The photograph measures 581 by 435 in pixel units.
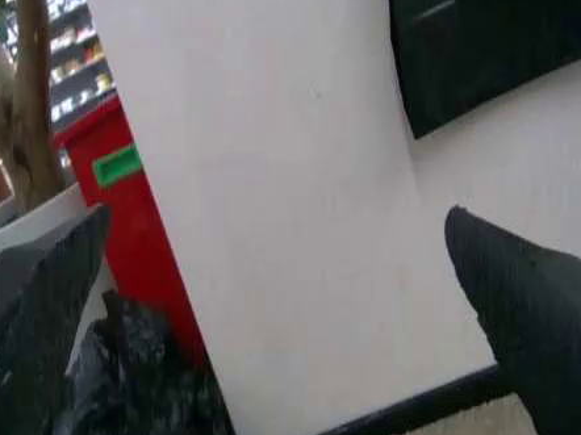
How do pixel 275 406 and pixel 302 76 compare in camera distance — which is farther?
pixel 275 406

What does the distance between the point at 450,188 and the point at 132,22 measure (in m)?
0.51

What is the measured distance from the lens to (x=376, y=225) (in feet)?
2.30

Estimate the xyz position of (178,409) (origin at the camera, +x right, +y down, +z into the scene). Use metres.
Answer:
(-0.191, 0.244, 0.704)

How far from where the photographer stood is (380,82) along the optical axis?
0.64 meters

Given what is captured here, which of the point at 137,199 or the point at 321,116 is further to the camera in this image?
the point at 137,199

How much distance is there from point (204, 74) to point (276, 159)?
0.14 meters

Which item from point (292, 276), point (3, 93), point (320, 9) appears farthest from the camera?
point (3, 93)

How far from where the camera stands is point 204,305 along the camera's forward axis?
0.70m

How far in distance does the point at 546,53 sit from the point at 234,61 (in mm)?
435

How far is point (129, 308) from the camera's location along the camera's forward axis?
2.381 ft

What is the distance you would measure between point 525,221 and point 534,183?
0.155 feet

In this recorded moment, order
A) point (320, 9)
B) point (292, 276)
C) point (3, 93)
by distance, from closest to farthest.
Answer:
point (320, 9) → point (292, 276) → point (3, 93)

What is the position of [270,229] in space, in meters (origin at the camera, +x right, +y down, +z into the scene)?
(-0.034, 0.015, 0.681)

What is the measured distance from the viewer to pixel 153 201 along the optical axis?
77.7 cm

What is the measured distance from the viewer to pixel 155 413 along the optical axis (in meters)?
0.67

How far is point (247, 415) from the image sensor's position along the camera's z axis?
0.77 m

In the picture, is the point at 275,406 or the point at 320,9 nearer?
the point at 320,9

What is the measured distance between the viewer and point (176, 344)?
30.06 inches

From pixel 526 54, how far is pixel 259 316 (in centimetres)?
48.8

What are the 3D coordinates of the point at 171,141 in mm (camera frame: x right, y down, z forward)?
(-180, -85, 627)

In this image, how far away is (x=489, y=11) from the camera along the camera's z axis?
0.61 m

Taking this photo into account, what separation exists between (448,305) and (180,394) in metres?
0.47
